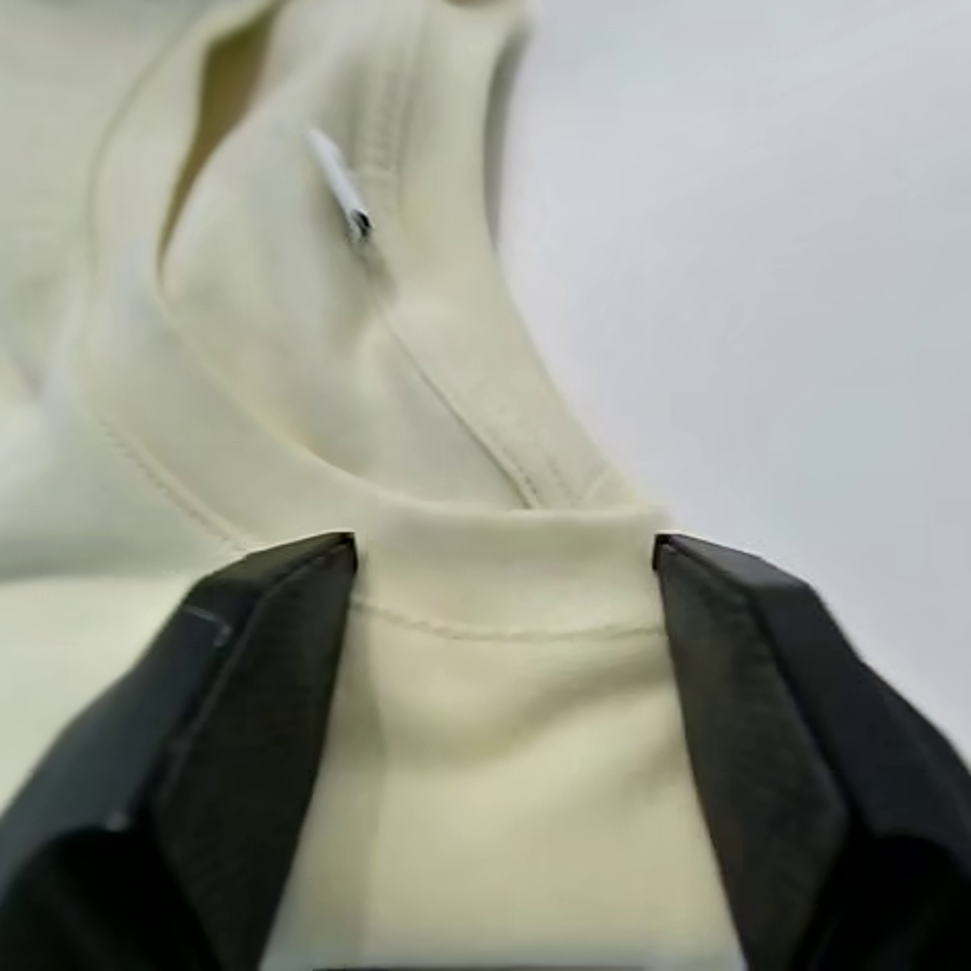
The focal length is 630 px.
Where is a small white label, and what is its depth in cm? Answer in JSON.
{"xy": [338, 185], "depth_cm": 11.9}
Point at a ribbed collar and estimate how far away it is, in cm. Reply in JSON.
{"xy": [367, 533], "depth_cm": 10.2}
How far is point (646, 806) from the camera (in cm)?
8.4
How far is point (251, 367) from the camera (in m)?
0.112
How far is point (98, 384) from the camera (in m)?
0.112
